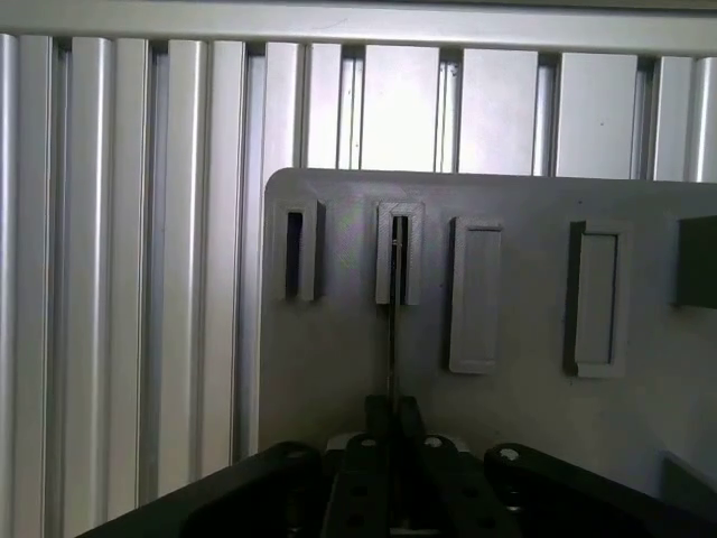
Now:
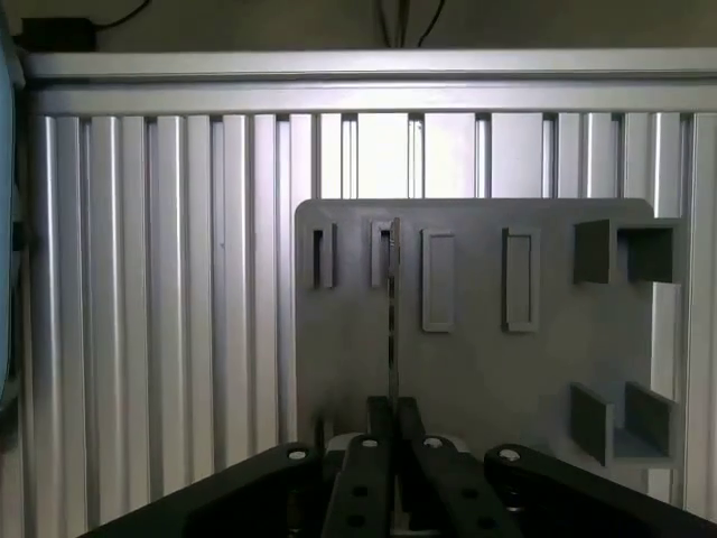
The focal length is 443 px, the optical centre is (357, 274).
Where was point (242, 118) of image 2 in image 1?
[197, 45]
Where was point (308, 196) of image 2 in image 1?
[288, 163]
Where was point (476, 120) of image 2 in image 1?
[539, 63]
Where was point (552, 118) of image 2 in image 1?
[650, 63]
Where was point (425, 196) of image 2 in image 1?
[459, 170]
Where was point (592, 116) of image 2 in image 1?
[710, 61]
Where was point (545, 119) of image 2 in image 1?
[639, 65]
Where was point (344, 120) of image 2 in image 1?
[345, 54]
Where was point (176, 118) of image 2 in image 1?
[100, 41]
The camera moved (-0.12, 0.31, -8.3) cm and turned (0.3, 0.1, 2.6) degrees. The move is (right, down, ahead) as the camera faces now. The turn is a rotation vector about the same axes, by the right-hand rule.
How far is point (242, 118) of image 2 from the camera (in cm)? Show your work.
In image 1: (197, 45)
Lens distortion: small
With the camera's turn undone = (197, 45) rotated by (-0.3, -0.1, -2.6) degrees = (186, 55)
Disparity in y = 55 - 118 = -63 px
Pixels from centre = 55 - 274 = -219 px
Depth = (focal length * move down - pixels from centre * move ahead) / disparity = (443 * 0.31 - (-219) * (-8.3)) / (-63) = (137.33 - 1817.7) / (-63) = -1680.37 / (-63) = 26.7 cm
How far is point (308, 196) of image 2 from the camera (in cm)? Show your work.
In image 1: (288, 163)
Lens distortion: small
With the camera's turn undone = (288, 163) rotated by (-0.3, -0.1, -2.6) degrees = (282, 169)
Disparity in y = 169 - 196 = -27 px
Pixels from centre = 169 - 274 = -105 px
Depth = (focal length * move down - pixels from centre * move ahead) / disparity = (443 * 0.31 - (-105) * (-8.3)) / (-27) = (137.33 - 871.5) / (-27) = -734.17 / (-27) = 27.2 cm
